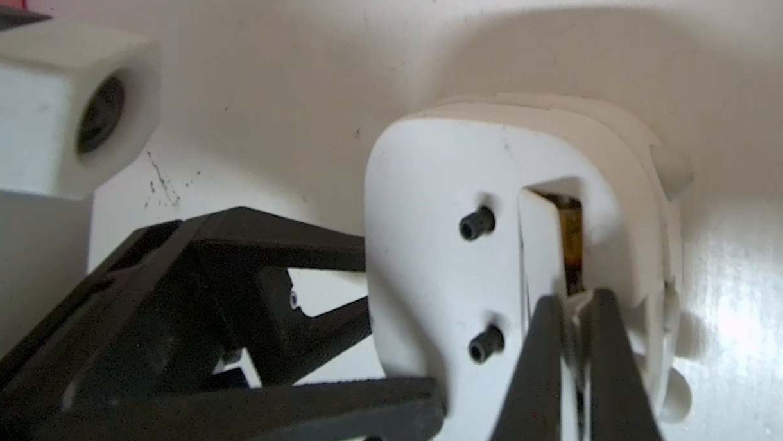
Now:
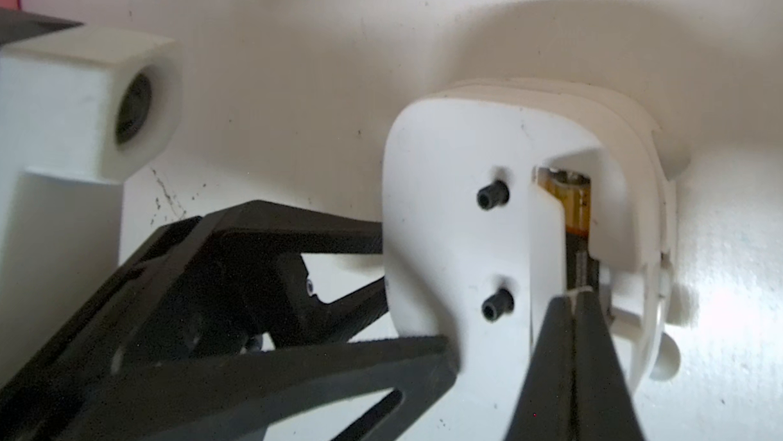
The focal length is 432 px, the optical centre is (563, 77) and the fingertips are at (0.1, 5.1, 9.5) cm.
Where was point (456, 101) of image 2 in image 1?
[437, 121]
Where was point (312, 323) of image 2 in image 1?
[294, 339]
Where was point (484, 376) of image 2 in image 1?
[472, 423]
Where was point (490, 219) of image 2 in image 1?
[475, 250]
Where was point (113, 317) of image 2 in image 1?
[69, 341]
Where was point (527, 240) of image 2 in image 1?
[515, 272]
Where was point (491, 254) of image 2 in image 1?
[478, 288]
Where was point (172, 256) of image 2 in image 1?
[144, 268]
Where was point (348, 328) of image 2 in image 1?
[334, 346]
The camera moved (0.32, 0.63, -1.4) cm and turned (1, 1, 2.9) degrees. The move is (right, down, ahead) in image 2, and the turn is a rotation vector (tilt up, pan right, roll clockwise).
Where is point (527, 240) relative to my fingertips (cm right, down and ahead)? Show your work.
Match in image 1: (515, 272)
Lens distortion: small
Corrected for the turn = (515, 272) rotated by (-1, -1, -2.9) degrees = (517, 284)
Parallax in y = 284 - 240 = 44 px
Pixels from centre = 284 - 77 = 207 px
Depth = (focal length · move down - pixels from centre · move ahead) / parallax = (432 · 0.63 - 207 · (-1.4)) / 44 = (272.16 - (-289.8)) / 44 = 561.96 / 44 = 12.8 cm
Right of the camera ≈ -1.1 cm
Down from the camera ≈ 4.5 cm
Offset = (right, down, depth) - fingertips = (-1.1, 4.5, 12.8) - (0.1, 5.1, 9.5) = (-1.2, -0.6, 3.3) cm
Would closing now pinch that exact spot? no
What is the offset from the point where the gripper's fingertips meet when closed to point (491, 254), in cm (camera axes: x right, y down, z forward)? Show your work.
Match in image 1: (478, 288)
Lens distortion: small
Corrected for the turn = (478, 288) rotated by (-1, -1, -2.9) degrees = (480, 302)
Parallax in y = 302 - 254 = 48 px
Pixels from centre = 302 - 77 = 225 px
Depth = (focal length · move down - pixels from centre · move ahead) / parallax = (432 · 0.63 - 225 · (-1.4)) / 48 = (272.16 - (-315)) / 48 = 587.16 / 48 = 12.2 cm
Right of the camera ≈ -2.0 cm
Down from the camera ≈ 4.7 cm
Offset = (right, down, depth) - fingertips = (-2.0, 4.7, 12.2) - (0.1, 5.1, 9.5) = (-2.1, -0.4, 2.7) cm
Would closing now pinch that exact spot? no
